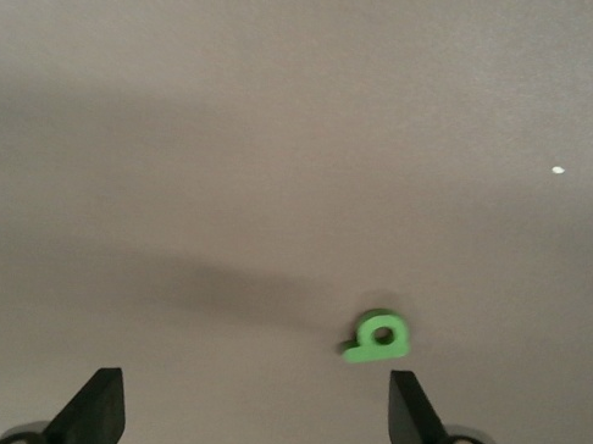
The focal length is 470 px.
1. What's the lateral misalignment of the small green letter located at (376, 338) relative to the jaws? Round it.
right by 2 inches
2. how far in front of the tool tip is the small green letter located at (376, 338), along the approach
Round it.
3 inches
